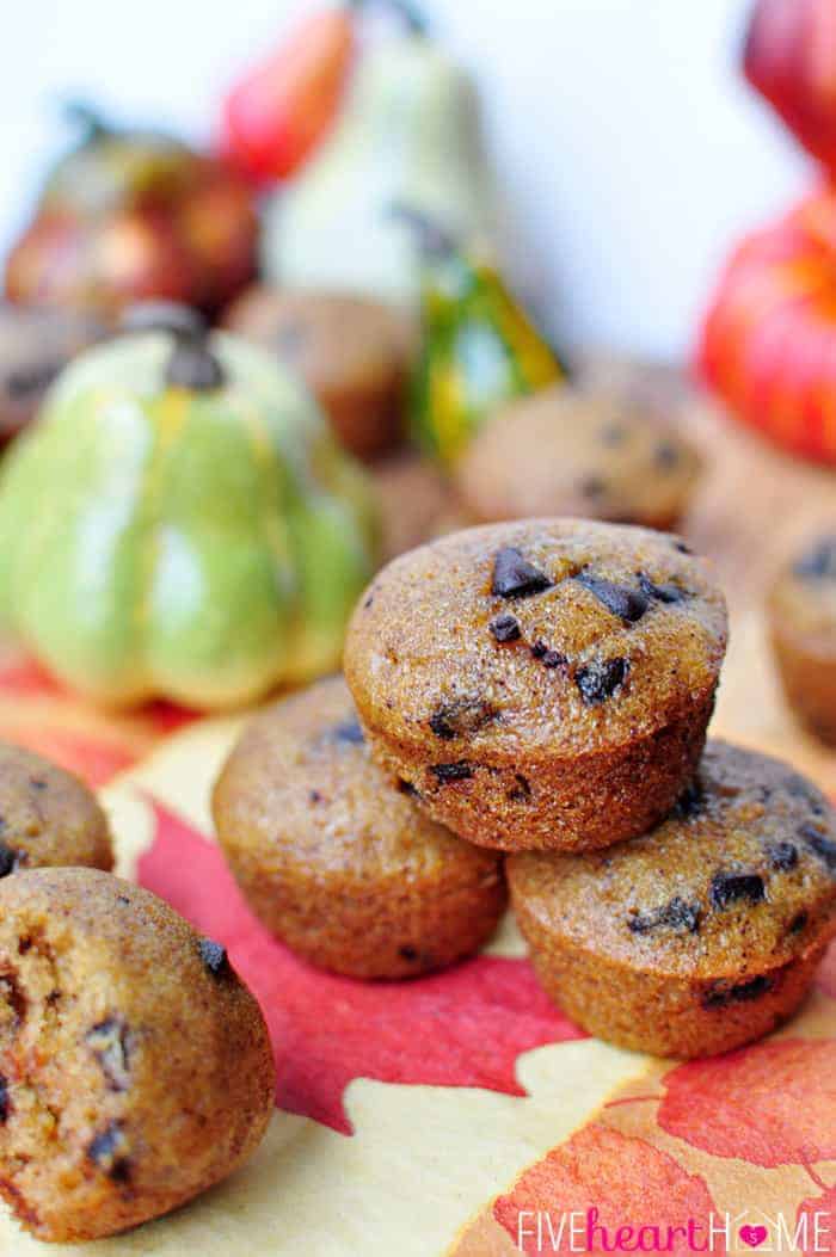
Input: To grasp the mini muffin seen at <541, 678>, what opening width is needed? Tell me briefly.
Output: Around 4.8 cm across.
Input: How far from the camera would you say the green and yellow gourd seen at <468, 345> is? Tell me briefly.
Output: The depth is 45.0 cm.
